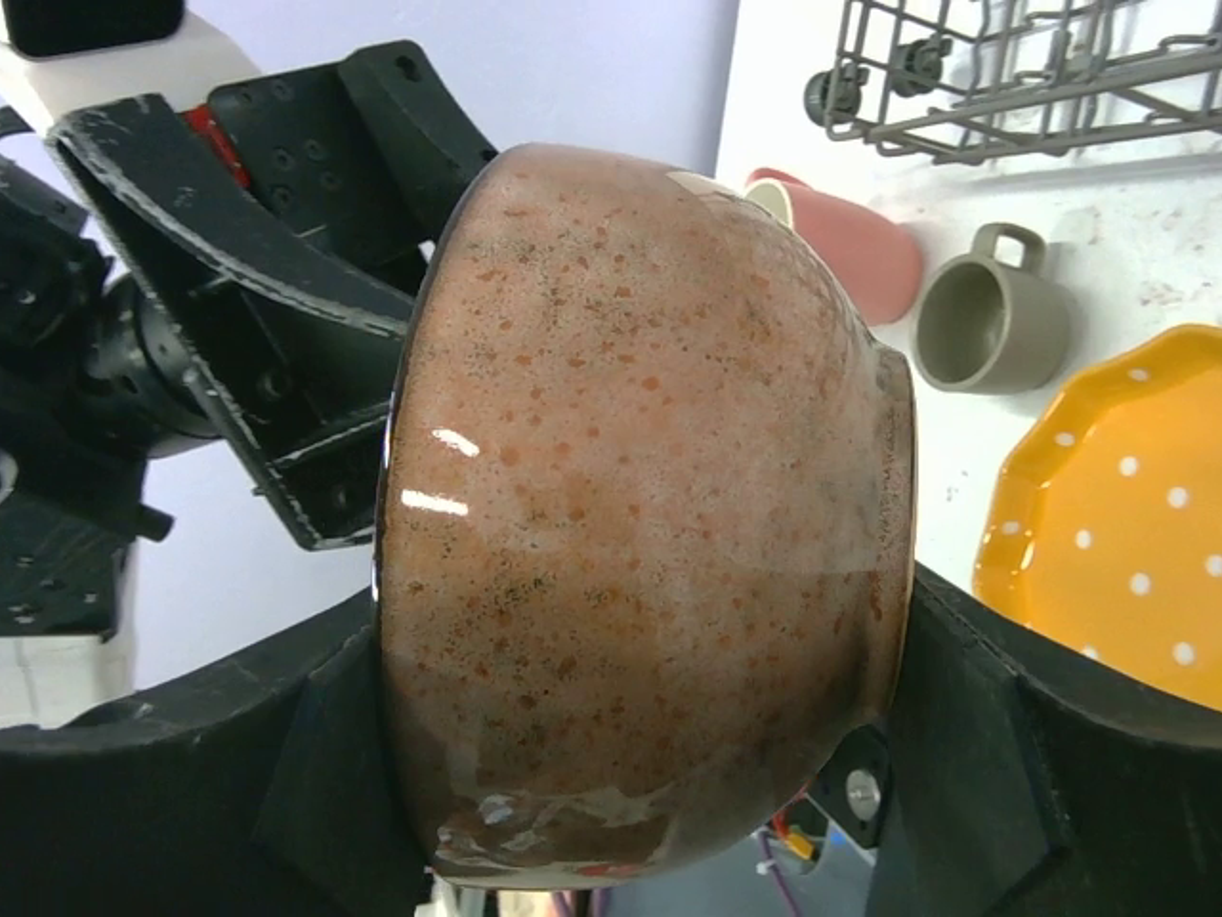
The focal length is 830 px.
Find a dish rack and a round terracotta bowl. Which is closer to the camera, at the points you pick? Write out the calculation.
Dish rack: pixel (999, 77), depth ≈ 44.6 cm
Round terracotta bowl: pixel (644, 501), depth ≈ 9.6 cm
Compare the depths: 9.6 < 44.6
Answer: round terracotta bowl
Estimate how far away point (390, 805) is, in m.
0.10
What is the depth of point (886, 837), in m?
0.49
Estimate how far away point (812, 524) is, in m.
0.10
